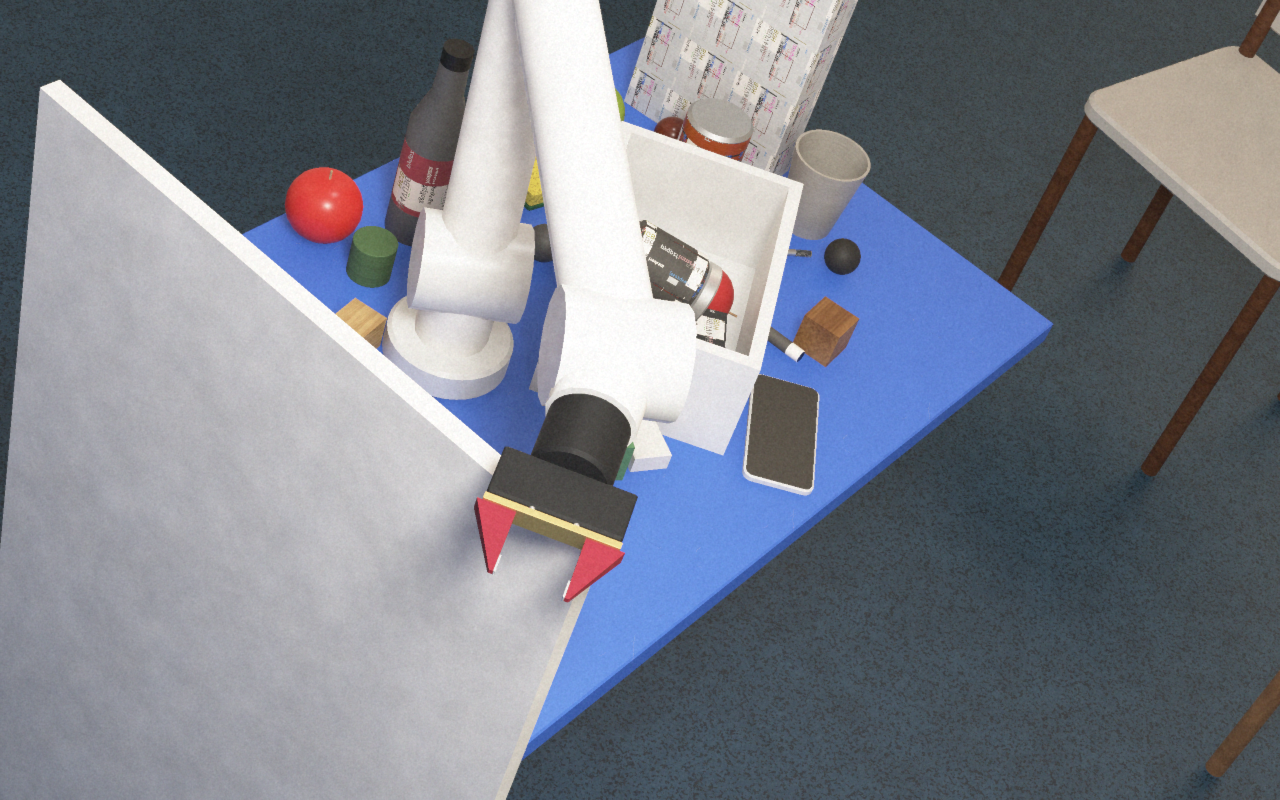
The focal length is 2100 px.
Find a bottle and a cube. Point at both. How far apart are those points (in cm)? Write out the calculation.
Bottle: at (430, 144), depth ≈ 204.5 cm
Cube: at (825, 331), depth ≈ 215.5 cm
Offset across the image ≈ 43.3 cm
Depth offset = 215.5 - 204.5 = 11.0 cm
Straight-line distance = √(offset across the image² + depth offset²) = √(43.3² + 11.0²) = 44.7 cm
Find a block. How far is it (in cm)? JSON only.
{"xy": [649, 449], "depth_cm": 199.7}
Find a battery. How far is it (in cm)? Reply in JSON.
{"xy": [785, 345], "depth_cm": 216.7}
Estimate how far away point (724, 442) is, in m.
2.036
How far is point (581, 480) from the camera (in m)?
1.527
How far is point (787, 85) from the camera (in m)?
2.263
